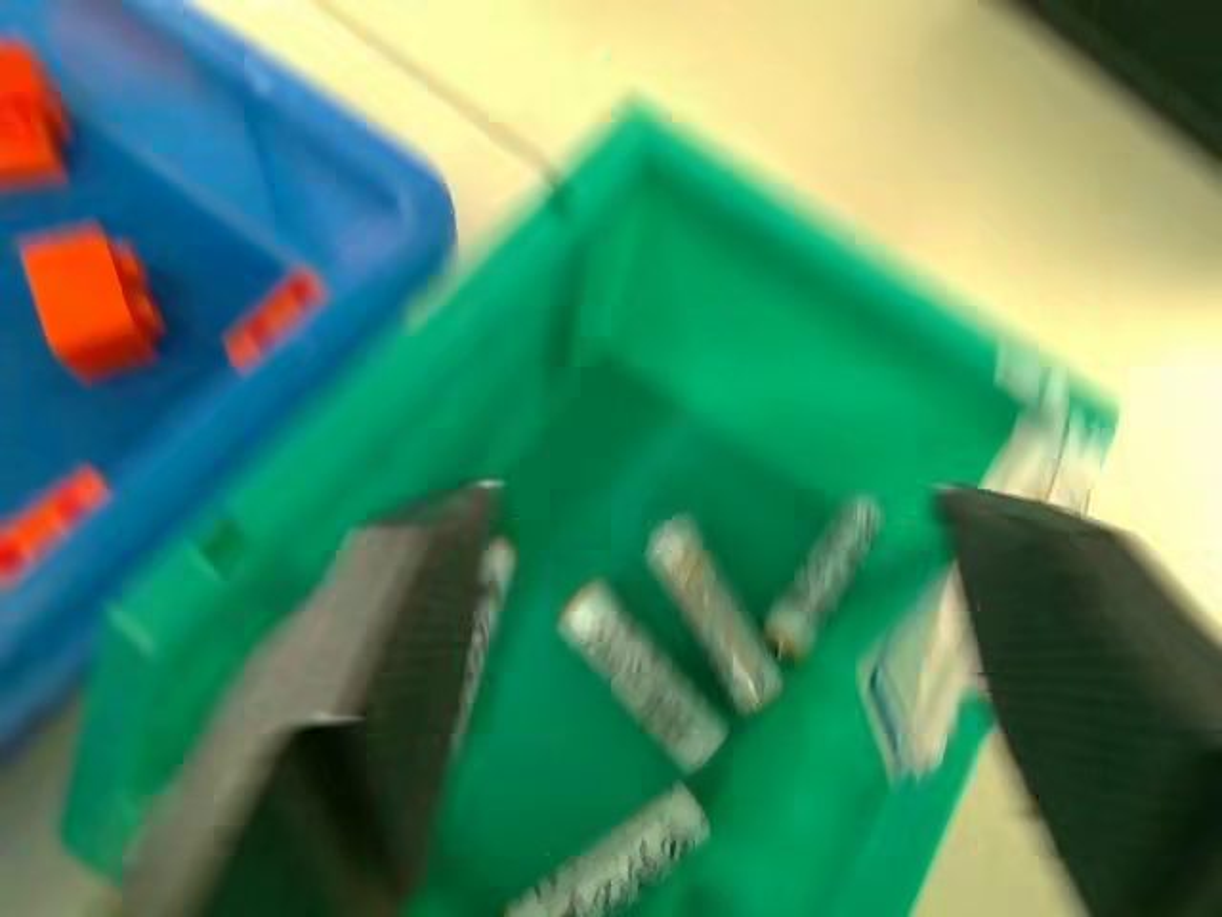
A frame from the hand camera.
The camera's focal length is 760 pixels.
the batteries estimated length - 5.3 cm
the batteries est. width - 1.7 cm
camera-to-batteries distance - 19.5 cm
